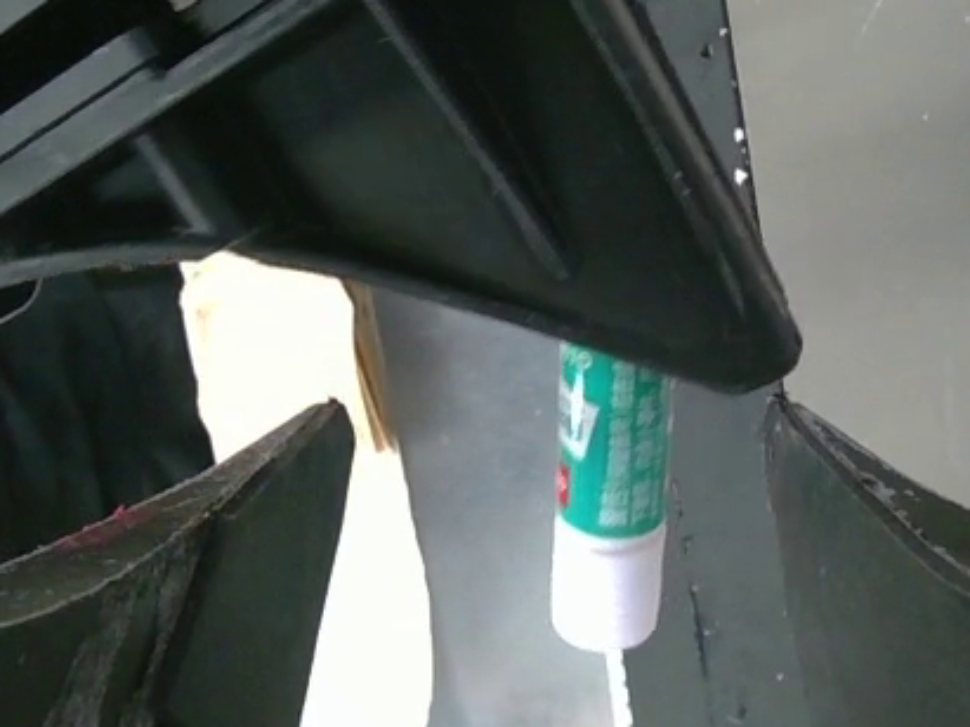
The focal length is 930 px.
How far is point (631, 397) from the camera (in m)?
0.145
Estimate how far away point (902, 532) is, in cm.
9.3
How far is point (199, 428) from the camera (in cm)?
101.2
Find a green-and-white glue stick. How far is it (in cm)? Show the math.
Location: (614, 402)
Opposite edges: (558, 497), (666, 501)
Span in pixels = sqrt((666 - 558)**2 + (501 - 497)**2) = 108 px
Real span ~ 1.8 cm
Distance = focal length * real span / span in pixels = 930 * 1.8 / 108 = 15.5 cm
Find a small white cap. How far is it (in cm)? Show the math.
Location: (605, 579)
Opposite edges: (553, 583), (659, 591)
Span in pixels = sqrt((659 - 553)**2 + (591 - 583)**2) = 106 px
Real span ~ 1.8 cm
Distance = focal length * real span / span in pixels = 930 * 1.8 / 106 = 15.8 cm
